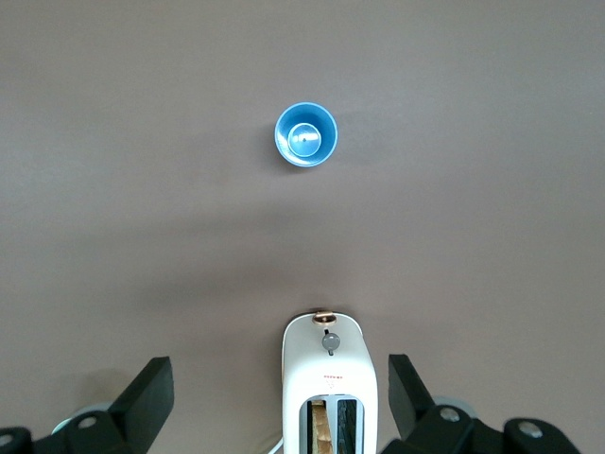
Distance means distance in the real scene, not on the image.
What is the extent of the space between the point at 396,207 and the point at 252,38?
1.134 feet

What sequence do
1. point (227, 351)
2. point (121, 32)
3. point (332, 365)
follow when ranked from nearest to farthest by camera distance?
1. point (332, 365)
2. point (121, 32)
3. point (227, 351)

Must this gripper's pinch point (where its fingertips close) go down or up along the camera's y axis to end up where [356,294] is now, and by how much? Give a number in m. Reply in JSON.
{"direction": "down", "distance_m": 0.053}

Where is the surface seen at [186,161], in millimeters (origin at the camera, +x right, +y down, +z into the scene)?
(-189, -107, 582)

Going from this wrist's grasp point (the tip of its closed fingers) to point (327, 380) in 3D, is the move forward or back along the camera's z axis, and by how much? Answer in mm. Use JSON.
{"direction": "forward", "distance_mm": 312}

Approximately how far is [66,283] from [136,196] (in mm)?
201

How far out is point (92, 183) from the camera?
590 millimetres

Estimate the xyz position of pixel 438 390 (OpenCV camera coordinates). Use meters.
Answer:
(0.242, 0.294, 0.661)

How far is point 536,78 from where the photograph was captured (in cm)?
56.6

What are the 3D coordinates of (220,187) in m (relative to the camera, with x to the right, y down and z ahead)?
(-0.136, -0.066, 0.590)

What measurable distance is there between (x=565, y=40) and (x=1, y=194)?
3.042ft

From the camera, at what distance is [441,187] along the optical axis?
59.5 cm

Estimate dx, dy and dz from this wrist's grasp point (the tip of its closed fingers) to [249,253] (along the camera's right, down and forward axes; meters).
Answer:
(-0.082, -0.019, 0.446)

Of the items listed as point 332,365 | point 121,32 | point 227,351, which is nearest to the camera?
point 332,365

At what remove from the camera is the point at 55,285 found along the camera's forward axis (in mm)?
622

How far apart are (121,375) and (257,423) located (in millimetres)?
261

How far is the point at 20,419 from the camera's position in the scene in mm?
665

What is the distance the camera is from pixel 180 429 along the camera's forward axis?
67.1cm

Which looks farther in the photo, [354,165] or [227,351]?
[227,351]

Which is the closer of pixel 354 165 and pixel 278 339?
pixel 354 165

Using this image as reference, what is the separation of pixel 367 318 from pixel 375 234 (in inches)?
5.86

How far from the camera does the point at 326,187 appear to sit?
0.593 m

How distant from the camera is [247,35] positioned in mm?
551

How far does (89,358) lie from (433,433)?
71.3 cm

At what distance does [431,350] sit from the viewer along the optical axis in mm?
646

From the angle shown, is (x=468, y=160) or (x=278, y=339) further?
(x=278, y=339)

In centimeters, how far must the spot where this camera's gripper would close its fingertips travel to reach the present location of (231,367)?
53.3
